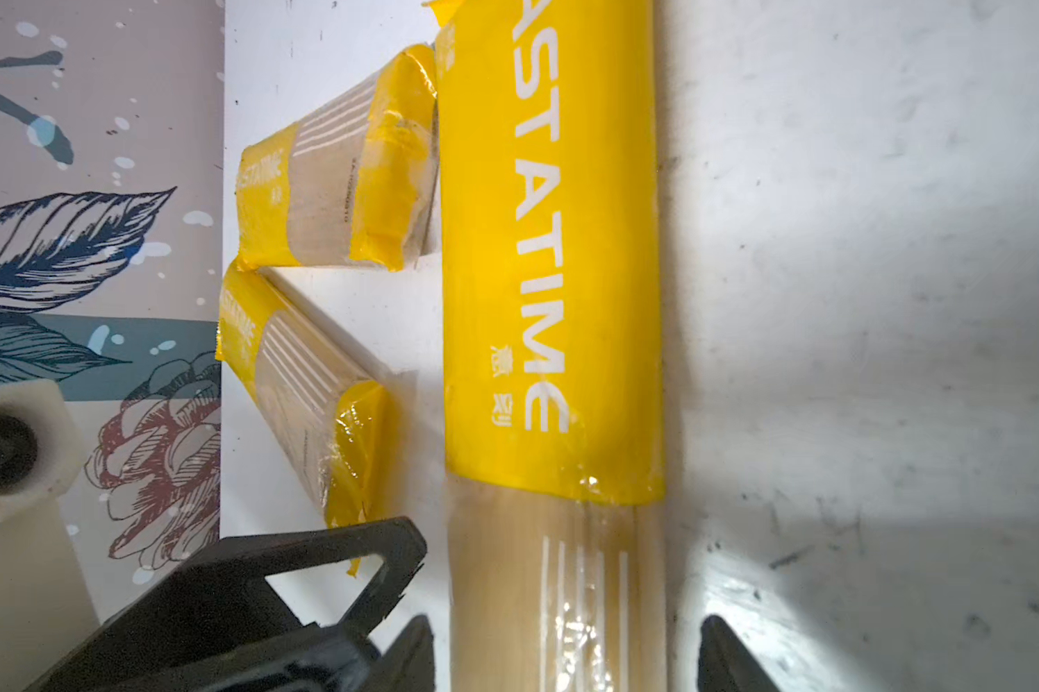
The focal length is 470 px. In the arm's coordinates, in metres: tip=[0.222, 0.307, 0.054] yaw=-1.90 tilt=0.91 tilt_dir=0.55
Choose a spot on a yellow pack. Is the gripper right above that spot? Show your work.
Yellow pack: at (336, 182)
Where the gripper would land: (636, 601)
Offset right in the image ~ -0.156 m
Offset up in the image ~ 0.140 m
Image right, in the arm's axes = (cos(yaw), sin(yaw)) = (cos(-1.90), sin(-1.90)) = (-0.323, -0.946)
Image up, in the arm's axes = (-sin(yaw), cos(yaw)) = (0.946, -0.323)
Move = offset right * image right + offset up * image up = -0.156 * (-0.323, -0.946) + 0.140 * (0.946, -0.323) = (0.183, 0.102) m
Goal = tip + move = (0.222, 0.307) + (0.183, 0.102) = (0.405, 0.409) m
Distance to move = sqrt(0.183**2 + 0.102**2) = 0.210 m
Lined up (within 0.02 m)? 0.210 >= 0.02, so no
